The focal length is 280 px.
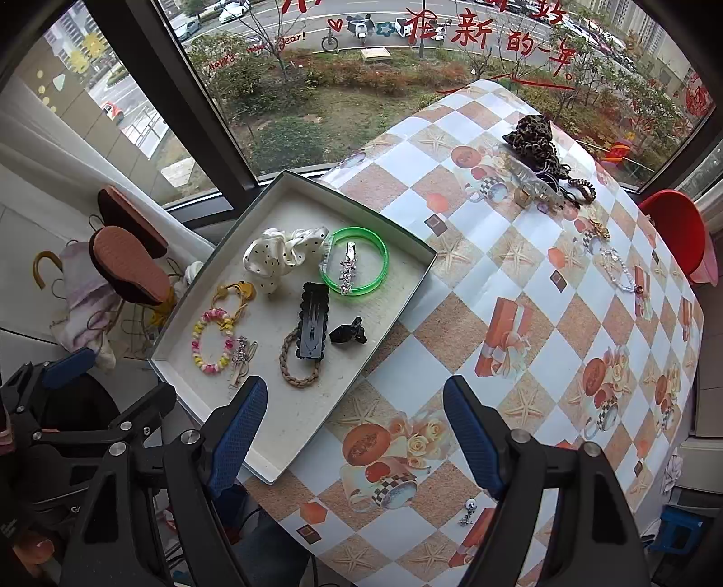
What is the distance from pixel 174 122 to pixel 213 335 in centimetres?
51.6

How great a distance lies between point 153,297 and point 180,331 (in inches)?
11.12

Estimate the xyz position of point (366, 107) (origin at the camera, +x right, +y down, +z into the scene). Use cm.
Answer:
(8.9, -142.7, 159.5)

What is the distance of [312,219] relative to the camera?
0.323 metres

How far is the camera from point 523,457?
61 mm

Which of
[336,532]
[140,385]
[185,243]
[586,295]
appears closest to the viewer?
[336,532]

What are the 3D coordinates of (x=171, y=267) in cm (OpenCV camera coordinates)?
(-57.9, -13.0, 74.0)

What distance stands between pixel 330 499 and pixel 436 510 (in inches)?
4.68

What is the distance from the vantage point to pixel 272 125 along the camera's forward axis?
5.499 feet

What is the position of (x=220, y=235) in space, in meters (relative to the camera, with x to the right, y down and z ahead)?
(-0.491, -0.266, 0.911)

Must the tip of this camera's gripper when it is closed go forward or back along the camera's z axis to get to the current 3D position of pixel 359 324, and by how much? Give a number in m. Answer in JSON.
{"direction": "forward", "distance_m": 0.149}

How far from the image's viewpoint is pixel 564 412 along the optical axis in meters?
0.248

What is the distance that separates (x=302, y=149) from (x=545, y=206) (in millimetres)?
1623

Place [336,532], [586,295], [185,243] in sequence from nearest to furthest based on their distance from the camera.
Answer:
1. [336,532]
2. [586,295]
3. [185,243]

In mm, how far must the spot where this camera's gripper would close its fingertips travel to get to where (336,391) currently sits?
158

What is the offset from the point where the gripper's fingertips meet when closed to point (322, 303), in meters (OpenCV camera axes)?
(-0.034, -0.042, 0.162)

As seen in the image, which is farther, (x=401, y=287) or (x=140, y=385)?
(x=140, y=385)

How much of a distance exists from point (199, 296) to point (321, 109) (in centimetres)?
193.4

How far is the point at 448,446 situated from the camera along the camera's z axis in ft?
0.841

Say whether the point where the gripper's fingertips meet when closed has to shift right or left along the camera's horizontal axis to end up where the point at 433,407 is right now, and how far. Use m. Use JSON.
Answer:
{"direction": "right", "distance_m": 0.081}

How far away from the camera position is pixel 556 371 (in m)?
0.261

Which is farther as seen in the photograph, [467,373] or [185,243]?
[185,243]

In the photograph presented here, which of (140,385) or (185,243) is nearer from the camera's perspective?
(185,243)

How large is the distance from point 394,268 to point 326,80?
92.37 inches

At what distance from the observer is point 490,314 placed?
0.937ft

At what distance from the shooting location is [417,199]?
323 millimetres

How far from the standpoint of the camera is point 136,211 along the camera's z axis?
0.437m
